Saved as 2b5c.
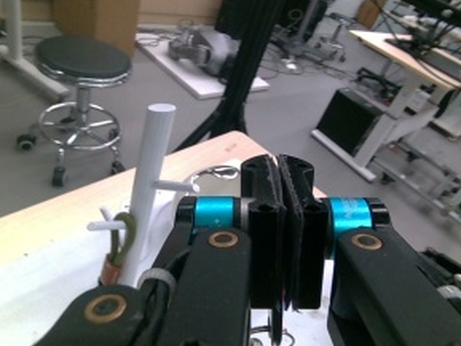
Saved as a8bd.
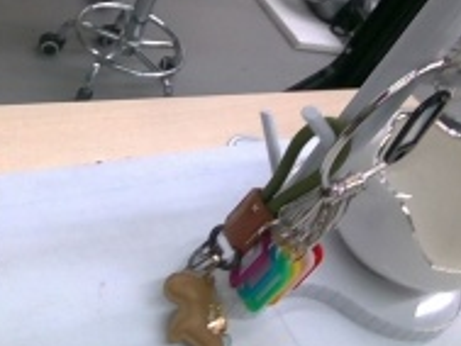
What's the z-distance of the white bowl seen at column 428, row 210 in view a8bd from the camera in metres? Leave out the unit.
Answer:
0.44
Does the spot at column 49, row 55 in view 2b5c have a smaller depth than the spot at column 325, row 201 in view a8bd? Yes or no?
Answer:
no
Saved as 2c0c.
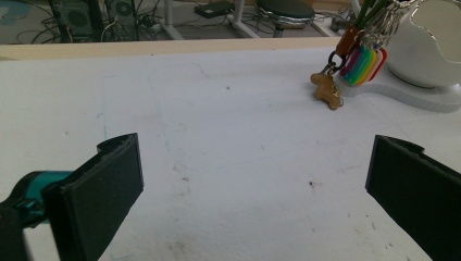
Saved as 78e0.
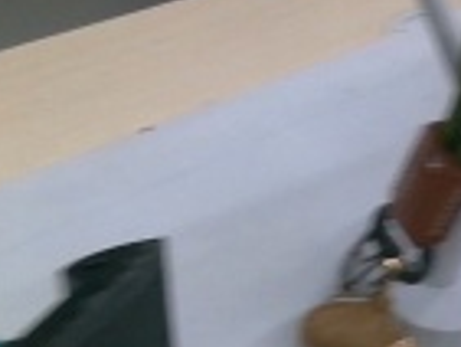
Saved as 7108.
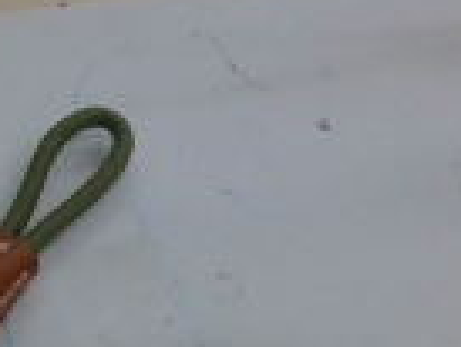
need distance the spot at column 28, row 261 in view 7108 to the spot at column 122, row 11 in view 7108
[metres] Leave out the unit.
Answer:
0.14
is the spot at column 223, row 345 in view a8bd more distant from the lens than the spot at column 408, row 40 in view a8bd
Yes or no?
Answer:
yes
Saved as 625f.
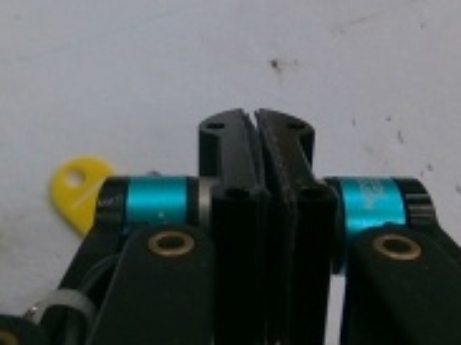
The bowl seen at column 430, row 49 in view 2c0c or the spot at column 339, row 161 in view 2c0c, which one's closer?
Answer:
spot at column 339, row 161 in view 2c0c
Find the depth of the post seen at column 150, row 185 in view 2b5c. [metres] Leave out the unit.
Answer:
0.29
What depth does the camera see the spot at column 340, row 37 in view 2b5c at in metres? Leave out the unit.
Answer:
4.22
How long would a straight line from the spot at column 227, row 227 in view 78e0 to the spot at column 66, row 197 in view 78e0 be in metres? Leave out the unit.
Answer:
0.06
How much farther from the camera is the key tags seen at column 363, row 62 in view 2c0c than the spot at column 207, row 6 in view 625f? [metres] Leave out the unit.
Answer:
0.06
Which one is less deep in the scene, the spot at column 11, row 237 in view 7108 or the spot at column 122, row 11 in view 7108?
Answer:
spot at column 11, row 237 in view 7108
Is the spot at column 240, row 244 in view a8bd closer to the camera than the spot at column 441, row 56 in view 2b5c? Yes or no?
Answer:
yes
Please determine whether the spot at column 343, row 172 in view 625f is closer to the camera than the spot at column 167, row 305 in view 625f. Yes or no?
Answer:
no
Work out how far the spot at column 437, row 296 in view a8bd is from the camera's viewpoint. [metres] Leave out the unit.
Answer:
0.43
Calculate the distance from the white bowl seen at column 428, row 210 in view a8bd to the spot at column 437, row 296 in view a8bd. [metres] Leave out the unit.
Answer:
0.07
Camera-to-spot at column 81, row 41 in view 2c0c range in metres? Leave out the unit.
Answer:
1.26
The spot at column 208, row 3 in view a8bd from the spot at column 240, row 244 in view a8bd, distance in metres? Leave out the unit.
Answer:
1.88
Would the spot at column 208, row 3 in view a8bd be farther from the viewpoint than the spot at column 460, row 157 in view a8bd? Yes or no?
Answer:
yes
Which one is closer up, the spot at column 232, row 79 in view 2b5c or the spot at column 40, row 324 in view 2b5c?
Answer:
spot at column 40, row 324 in view 2b5c
